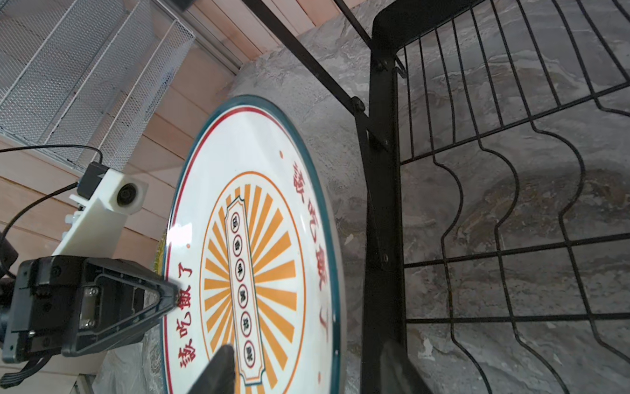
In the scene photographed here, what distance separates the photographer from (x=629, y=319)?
175 mm

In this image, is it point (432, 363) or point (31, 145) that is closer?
point (432, 363)

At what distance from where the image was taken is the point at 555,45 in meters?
0.257

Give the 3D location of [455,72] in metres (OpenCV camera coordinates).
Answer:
(0.141, -0.119, 0.316)

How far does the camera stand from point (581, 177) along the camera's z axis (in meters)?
0.203

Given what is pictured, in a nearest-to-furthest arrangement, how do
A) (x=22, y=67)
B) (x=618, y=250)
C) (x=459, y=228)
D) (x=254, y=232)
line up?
(x=254, y=232) → (x=618, y=250) → (x=459, y=228) → (x=22, y=67)

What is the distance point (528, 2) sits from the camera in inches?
11.49

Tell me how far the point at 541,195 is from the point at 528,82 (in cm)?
9.5

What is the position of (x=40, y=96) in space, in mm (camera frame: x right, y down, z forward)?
(-458, -157, 502)

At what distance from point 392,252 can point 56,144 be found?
1.826 feet

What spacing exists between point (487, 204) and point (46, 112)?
25.97 inches

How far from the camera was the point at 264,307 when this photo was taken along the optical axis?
0.491 ft

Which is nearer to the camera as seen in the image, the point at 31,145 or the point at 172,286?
the point at 172,286

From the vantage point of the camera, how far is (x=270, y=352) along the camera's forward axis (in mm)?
135

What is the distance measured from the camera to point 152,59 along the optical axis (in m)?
0.591

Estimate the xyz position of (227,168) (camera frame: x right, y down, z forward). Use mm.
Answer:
(-56, -17, 198)

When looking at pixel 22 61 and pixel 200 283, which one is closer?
pixel 200 283

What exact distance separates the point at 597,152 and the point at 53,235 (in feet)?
2.608

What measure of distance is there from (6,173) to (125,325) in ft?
1.737

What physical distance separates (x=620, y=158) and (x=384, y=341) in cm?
18.6

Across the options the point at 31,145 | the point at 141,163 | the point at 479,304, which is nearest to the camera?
the point at 479,304

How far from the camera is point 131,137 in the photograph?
575 mm

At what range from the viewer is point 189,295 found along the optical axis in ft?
0.736
